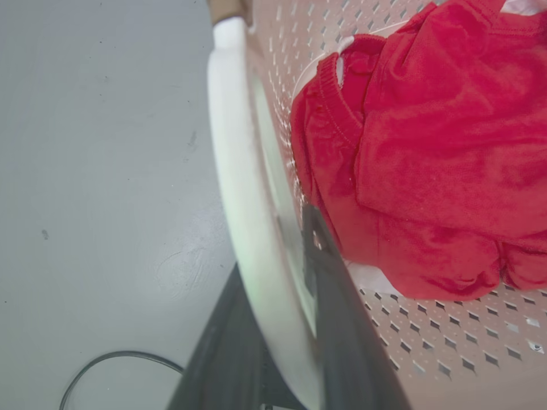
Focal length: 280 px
Q: Can you tell if point (164, 200) is closer to the camera than point (348, 127)? Reply YES or NO.
A: NO
Q: Tell me the distance between the camera and point (175, 226). No need to be exact. Don't use digits.
A: thirty-six centimetres
Q: Give the depth of point (525, 255) relative to the camera. No need to be exact. Don't use digits.
A: eighteen centimetres
Q: Please compare point (387, 234) and point (198, 19) and say which is nearer to the camera.
A: point (387, 234)
